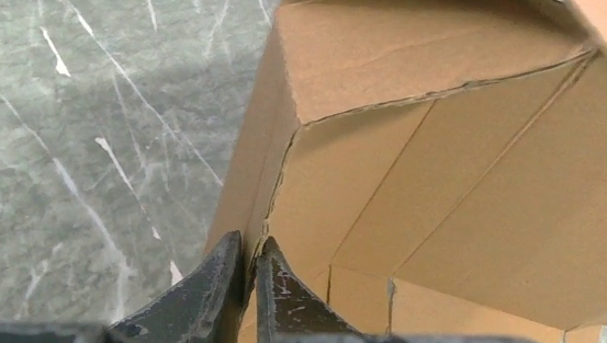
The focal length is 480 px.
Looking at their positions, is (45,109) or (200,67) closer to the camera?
(45,109)

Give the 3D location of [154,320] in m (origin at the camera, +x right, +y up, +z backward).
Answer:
(-0.025, -0.025, -0.078)

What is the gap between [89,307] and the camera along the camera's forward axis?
0.293m

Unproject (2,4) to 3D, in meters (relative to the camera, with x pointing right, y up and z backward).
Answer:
(-0.244, 0.135, -0.369)

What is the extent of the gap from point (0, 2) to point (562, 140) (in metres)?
0.417

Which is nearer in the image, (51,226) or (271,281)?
(271,281)

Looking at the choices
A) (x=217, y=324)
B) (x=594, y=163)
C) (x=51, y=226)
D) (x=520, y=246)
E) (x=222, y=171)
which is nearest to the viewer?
(x=217, y=324)

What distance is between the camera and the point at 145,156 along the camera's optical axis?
373 mm

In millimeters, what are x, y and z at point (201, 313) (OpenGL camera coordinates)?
(-18, -25, -82)

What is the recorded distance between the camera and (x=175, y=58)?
44.4 cm

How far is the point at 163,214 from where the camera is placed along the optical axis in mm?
355

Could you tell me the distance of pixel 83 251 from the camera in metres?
0.308

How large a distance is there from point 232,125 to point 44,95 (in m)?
0.160

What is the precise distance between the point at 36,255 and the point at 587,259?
36.4 centimetres

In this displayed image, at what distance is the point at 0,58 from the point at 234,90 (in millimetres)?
202

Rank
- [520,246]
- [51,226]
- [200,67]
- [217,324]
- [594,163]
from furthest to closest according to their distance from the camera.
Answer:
[200,67] → [520,246] → [51,226] → [594,163] → [217,324]

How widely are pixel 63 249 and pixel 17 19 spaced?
0.202 m

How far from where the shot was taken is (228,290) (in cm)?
9.8

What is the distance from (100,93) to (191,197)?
0.374 ft

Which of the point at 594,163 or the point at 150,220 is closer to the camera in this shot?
the point at 594,163

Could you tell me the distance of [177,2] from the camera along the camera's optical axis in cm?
48.6

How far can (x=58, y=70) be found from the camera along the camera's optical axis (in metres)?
0.367

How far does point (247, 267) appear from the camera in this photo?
0.434 ft
